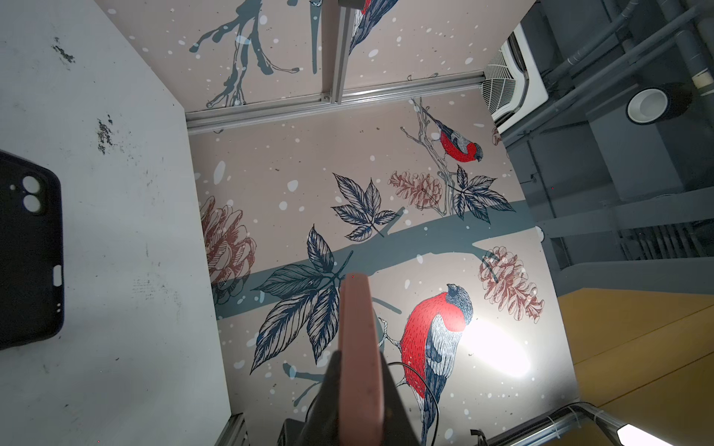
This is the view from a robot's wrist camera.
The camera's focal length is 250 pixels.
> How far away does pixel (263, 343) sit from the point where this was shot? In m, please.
Approximately 0.645 m.
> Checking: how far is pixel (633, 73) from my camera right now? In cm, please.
Estimated at 152.4 cm.
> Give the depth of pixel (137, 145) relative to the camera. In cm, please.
Maybe 42.2 cm.
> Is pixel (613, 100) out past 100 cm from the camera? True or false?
true
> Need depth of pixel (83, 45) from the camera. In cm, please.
Maybe 34.5 cm.
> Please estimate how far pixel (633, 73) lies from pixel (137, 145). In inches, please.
96.1 in or so.
